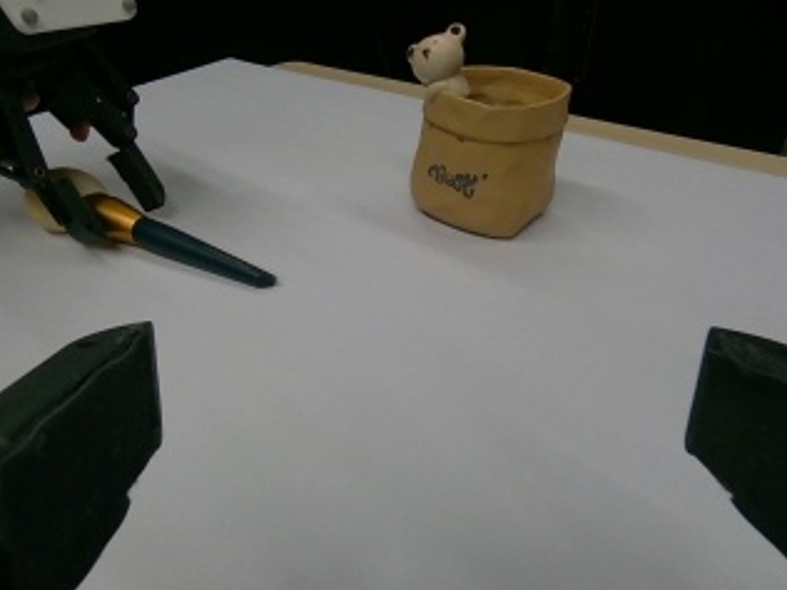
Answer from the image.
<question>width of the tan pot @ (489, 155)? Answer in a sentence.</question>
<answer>Edge to edge, the tan pot @ (489, 155) spans 7.4 cm.</answer>
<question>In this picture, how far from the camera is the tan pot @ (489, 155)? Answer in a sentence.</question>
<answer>The distance from the camera to the tan pot @ (489, 155) is 28.3 cm.</answer>
